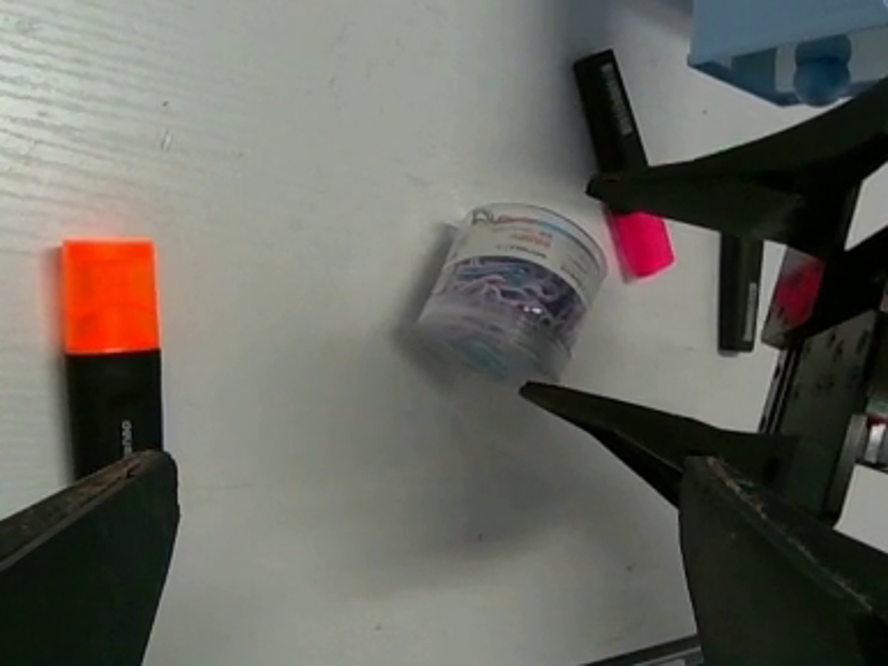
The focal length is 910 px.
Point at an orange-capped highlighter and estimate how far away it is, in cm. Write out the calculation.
Pixel: (111, 319)
Endpoints: (66, 359), (160, 354)
Size in the image = √((160 − 66)² + (359 − 354)²) = 94 px
Physical size ≈ 2.6 cm
Distance from the camera = focal length × physical size ÷ size in the image = 910 × 2.6 ÷ 94 = 25.2 cm
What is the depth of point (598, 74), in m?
0.41
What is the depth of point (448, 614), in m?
0.37
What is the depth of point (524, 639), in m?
0.40
